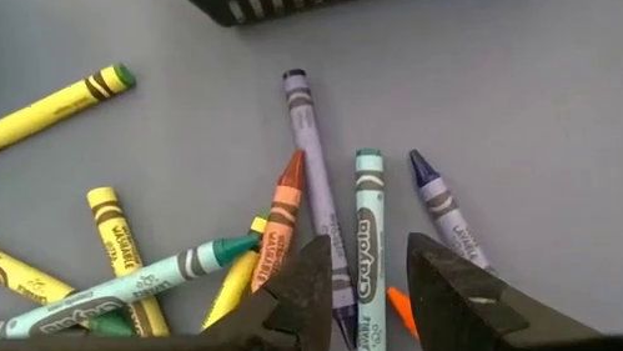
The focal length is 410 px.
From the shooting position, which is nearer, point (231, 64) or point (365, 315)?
point (365, 315)

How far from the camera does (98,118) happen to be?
15.1 cm

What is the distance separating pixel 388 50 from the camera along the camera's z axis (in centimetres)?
14.5

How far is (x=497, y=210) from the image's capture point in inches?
5.06

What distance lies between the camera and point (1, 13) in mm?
165

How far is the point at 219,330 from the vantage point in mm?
60

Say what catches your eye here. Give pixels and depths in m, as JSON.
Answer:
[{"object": "blue-violet crayon", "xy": [437, 199], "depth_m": 0.128}, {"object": "orange-brown", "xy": [285, 211], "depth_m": 0.125}, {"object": "teal crayon", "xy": [365, 237], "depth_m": 0.128}]

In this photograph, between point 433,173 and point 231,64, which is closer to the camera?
point 433,173

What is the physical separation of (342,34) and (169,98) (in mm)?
66

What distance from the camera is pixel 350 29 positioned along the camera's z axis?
0.148 meters

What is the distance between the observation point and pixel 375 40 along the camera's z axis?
0.146m

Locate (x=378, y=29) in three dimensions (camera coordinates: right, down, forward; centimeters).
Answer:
(2.4, -5.2, 14.7)

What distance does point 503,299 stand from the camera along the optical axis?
0.222 feet

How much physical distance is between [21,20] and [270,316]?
6.53 inches

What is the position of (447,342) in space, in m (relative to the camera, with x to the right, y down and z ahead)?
(0.026, 0.032, 0.076)

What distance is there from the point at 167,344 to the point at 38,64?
161mm

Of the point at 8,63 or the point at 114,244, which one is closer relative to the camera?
the point at 114,244

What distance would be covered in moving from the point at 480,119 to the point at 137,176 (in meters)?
0.119
